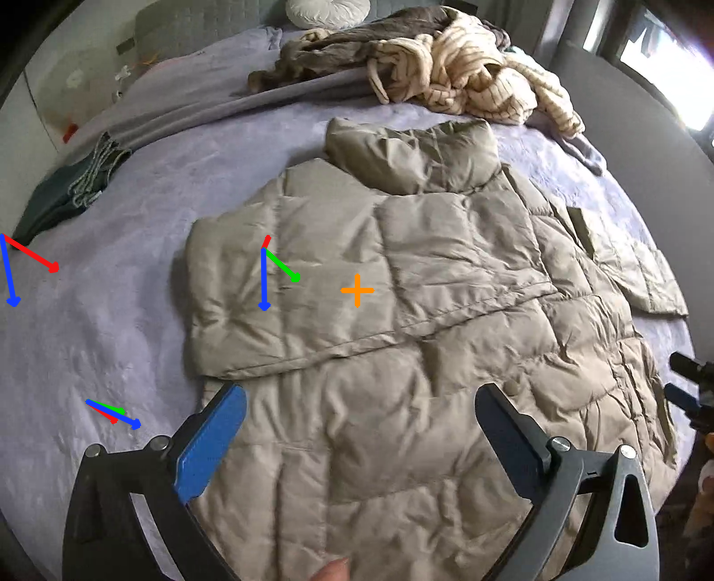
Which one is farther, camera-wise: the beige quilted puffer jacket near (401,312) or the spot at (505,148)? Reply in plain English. Farther: the spot at (505,148)
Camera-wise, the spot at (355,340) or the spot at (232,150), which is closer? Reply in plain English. The spot at (355,340), by the look of it.
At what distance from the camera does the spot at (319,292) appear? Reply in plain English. I'd say 237mm.
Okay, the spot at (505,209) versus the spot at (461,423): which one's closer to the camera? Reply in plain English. The spot at (461,423).
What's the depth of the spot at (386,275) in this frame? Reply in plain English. Somewhere near 245mm.
